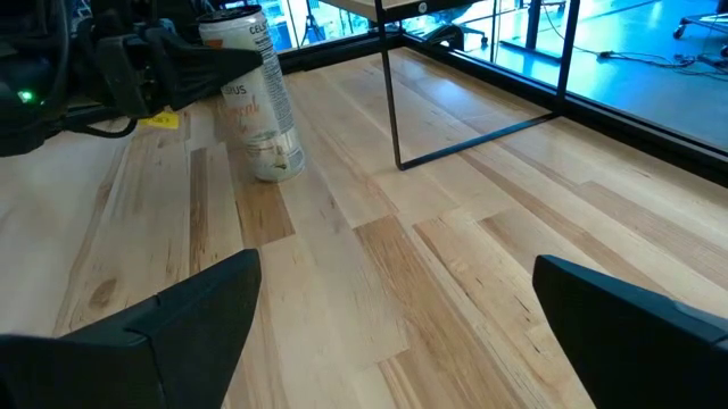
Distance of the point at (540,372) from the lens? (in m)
Estimated at 0.19 meters.

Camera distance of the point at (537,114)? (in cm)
43 centimeters.

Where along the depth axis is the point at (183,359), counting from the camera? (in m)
It's about 0.07 meters away.

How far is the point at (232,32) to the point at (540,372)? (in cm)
It comes to 31 centimeters.

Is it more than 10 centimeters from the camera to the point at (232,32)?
Yes.

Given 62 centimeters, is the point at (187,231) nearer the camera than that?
Yes.

